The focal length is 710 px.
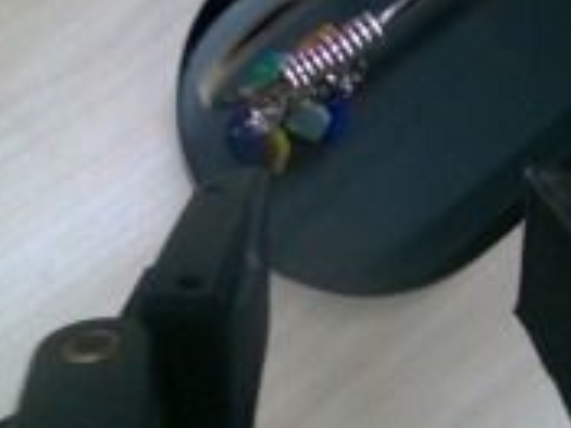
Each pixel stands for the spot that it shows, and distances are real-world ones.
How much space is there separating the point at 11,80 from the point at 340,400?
186mm

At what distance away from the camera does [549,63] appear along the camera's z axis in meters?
0.318

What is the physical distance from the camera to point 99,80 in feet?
0.954

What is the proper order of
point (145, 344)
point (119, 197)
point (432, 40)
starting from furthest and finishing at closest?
point (432, 40) > point (119, 197) > point (145, 344)

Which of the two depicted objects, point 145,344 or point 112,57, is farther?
point 112,57

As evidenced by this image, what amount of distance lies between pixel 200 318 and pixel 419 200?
242 mm

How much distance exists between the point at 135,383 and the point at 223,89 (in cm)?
23.8

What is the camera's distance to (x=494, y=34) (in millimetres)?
315

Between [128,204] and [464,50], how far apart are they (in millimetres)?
162

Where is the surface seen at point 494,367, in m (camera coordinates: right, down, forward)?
(0.092, 0.067, 0.307)

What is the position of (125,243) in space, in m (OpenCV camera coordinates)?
(-0.063, 0.011, 0.288)

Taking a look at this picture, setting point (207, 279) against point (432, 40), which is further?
point (432, 40)

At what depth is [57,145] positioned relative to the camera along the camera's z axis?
287 mm

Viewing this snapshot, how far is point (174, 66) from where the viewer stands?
296 mm

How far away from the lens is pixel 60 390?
65 millimetres

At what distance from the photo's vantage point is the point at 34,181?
0.284 metres

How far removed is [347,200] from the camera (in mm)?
301

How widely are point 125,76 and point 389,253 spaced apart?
0.436ft

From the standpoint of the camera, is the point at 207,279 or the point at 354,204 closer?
the point at 207,279

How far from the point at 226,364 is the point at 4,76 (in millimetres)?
244

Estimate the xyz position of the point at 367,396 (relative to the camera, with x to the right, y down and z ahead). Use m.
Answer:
(0.035, 0.076, 0.298)

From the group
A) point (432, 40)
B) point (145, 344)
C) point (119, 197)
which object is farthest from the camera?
point (432, 40)

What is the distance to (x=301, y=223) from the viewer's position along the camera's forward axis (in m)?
0.297
